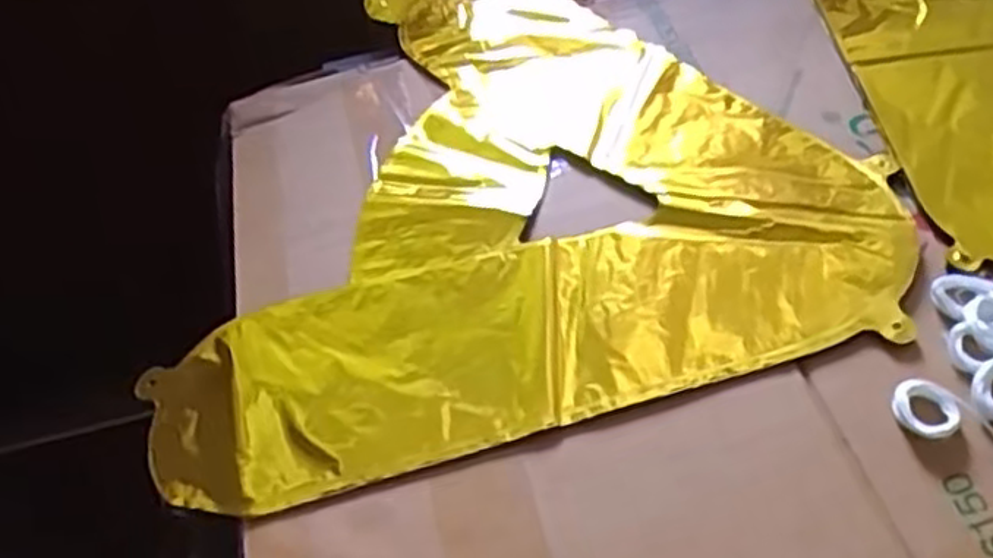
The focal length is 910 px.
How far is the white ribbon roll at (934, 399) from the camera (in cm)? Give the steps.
Edge pixels: (891, 409), (960, 409)
Actual size ≈ 2.9 cm
Size in the image = 960 - 891 = 69 px
Depth = focal length × actual size / size in the image = 910 × 2.9 / 69 = 38.2 cm
